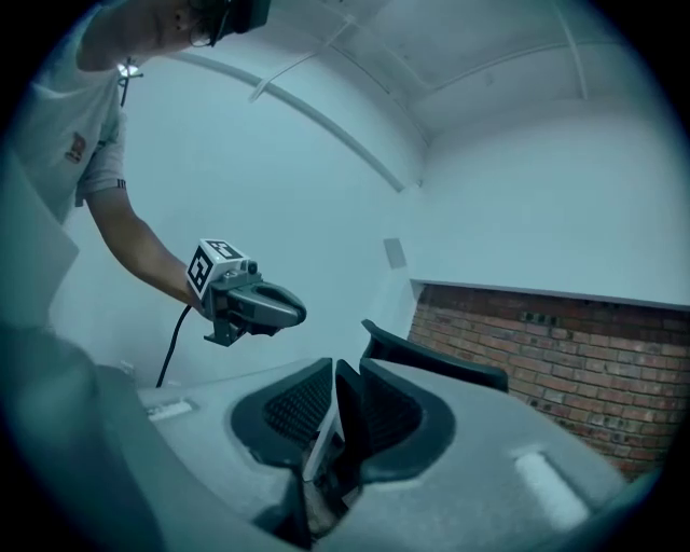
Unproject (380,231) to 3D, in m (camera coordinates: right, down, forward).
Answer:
(0.260, -0.349, 1.226)

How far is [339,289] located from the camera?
41.39 inches

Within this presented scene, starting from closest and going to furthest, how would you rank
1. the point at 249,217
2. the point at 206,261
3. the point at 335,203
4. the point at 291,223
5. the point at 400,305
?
the point at 206,261 → the point at 249,217 → the point at 291,223 → the point at 335,203 → the point at 400,305

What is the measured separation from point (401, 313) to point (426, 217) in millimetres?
826

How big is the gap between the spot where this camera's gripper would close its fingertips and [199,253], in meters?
0.235

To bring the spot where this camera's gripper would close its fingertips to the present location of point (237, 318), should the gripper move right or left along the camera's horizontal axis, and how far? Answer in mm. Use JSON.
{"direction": "left", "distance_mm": 151}

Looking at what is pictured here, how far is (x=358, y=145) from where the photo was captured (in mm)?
1027

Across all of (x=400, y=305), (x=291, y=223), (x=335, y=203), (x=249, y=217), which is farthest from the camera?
(x=400, y=305)

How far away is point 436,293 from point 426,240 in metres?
0.417

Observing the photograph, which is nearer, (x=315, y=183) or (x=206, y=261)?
(x=206, y=261)

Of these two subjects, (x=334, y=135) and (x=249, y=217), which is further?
(x=334, y=135)

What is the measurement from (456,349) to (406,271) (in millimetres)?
653

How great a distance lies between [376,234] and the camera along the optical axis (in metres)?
1.209

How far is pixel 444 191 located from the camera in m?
1.182

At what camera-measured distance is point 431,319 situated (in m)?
1.098

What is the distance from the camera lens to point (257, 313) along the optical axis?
19.3cm

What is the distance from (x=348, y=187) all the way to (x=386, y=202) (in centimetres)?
37.4

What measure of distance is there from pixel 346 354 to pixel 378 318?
358mm

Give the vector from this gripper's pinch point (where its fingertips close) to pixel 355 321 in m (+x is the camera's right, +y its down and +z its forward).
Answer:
(0.068, 0.273, 1.023)

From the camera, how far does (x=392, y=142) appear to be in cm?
121.2

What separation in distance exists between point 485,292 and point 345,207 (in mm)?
1082

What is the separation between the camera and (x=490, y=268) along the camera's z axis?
783mm

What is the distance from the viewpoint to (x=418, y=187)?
1.383 metres

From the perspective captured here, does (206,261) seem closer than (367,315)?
Yes

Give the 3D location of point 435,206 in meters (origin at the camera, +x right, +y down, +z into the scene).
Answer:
(0.747, -0.589, 1.217)

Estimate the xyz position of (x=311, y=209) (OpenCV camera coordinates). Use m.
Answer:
(-0.213, -0.398, 0.922)

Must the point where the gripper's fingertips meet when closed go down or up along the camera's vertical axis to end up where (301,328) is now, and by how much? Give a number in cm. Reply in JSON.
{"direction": "down", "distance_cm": 25.6}
